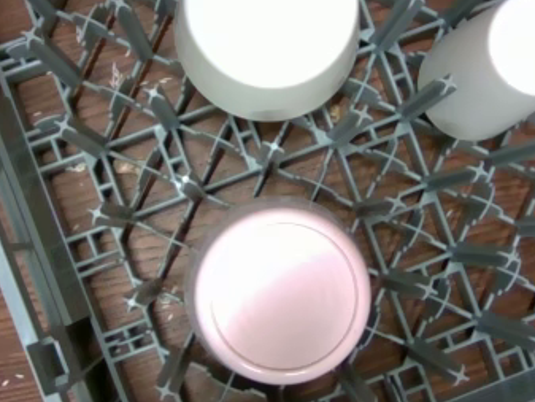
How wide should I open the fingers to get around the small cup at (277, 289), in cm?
about 10.1 cm

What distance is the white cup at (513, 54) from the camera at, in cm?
about 26.0 cm

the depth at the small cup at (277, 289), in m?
about 0.283 m

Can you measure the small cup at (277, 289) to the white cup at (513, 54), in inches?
about 6.8 in

